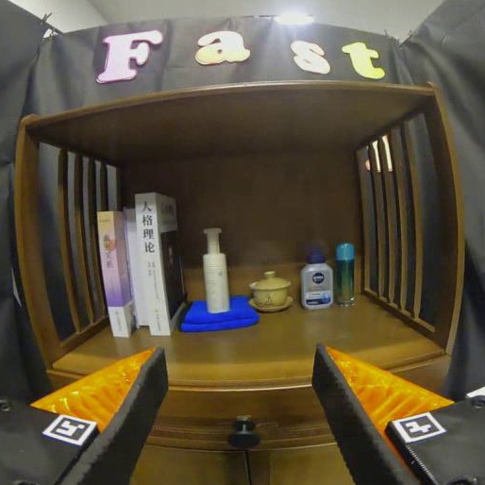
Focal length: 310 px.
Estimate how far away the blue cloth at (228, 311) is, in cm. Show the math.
Physical size ~ 12.3 cm
Endpoints: (183, 317), (254, 309)
Size in pixels = sqrt((254 - 183)**2 + (317 - 309)**2) = 71 px
Distance = focal length * physical size / size in pixels = 310 * 12.3 / 71 = 53.7 cm
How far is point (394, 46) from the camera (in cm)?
134.2
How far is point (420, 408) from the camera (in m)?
0.074
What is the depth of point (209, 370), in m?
0.345
